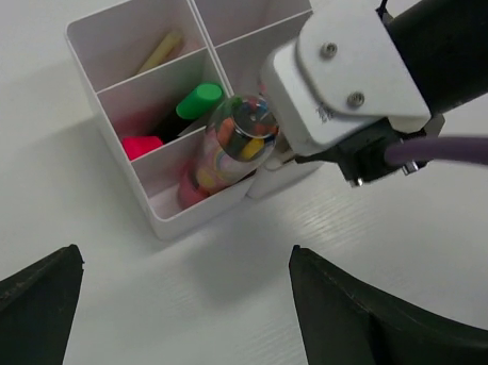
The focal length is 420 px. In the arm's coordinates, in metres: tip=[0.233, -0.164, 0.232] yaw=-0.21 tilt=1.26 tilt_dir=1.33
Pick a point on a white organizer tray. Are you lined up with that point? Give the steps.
White organizer tray: at (236, 22)
Spot straight below the gripper: (172, 324)
Error right in the picture ~ 0.050 m
Error up in the picture ~ 0.257 m
Picture right, in the arm's axes = (cos(yaw), sin(yaw)) = (cos(-0.21), sin(-0.21)) = (0.978, -0.208)
Picture up, in the arm's axes = (-sin(yaw), cos(yaw)) = (0.208, 0.978)
Move = error right * picture right + error up * picture up = 0.050 * (0.978, -0.208) + 0.257 * (0.208, 0.978) = (0.102, 0.241) m
New position = tip + move = (0.233, -0.164) + (0.102, 0.241) = (0.335, 0.077) m
Distance to move = sqrt(0.102**2 + 0.241**2) = 0.262 m
Lined up (within 0.02 m)? 0.262 >= 0.02, so no
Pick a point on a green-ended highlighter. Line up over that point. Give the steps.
Green-ended highlighter: at (207, 95)
Spot straight below the gripper: (172, 324)
Error right in the picture ~ 0.021 m
Error up in the picture ~ 0.157 m
Picture right, in the arm's axes = (cos(yaw), sin(yaw)) = (cos(-0.21), sin(-0.21)) = (0.978, -0.208)
Picture up, in the arm's axes = (-sin(yaw), cos(yaw)) = (0.208, 0.978)
Move = error right * picture right + error up * picture up = 0.021 * (0.978, -0.208) + 0.157 * (0.208, 0.978) = (0.053, 0.149) m
New position = tip + move = (0.233, -0.164) + (0.053, 0.149) = (0.286, -0.015) m
Distance to move = sqrt(0.053**2 + 0.149**2) = 0.158 m
Lined up before moving (within 0.02 m)? 0.158 >= 0.02, so no
